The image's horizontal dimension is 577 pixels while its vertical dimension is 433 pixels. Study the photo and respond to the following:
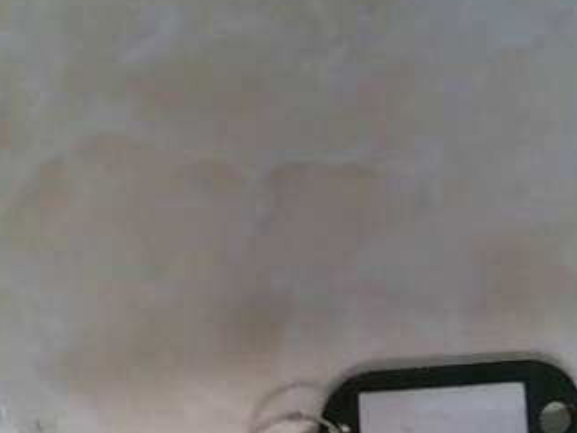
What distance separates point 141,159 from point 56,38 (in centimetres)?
2.3

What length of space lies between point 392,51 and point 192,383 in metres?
0.07

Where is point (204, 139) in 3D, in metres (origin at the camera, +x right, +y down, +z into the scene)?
(-0.014, -0.013, 0.120)

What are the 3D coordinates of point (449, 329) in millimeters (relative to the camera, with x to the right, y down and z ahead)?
(29, 20, 125)

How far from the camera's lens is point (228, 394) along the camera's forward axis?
0.13 meters

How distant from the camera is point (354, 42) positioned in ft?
0.39

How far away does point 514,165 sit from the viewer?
12.1cm

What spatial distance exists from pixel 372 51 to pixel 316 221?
0.096 ft

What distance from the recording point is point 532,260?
4.87 inches

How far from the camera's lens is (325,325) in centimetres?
12.5

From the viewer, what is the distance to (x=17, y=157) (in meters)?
0.12

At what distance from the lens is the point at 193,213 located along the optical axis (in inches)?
4.78

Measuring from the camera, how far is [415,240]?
0.403ft

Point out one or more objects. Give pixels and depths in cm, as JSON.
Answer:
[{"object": "black-tagged key", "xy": [453, 424], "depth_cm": 12.5}]
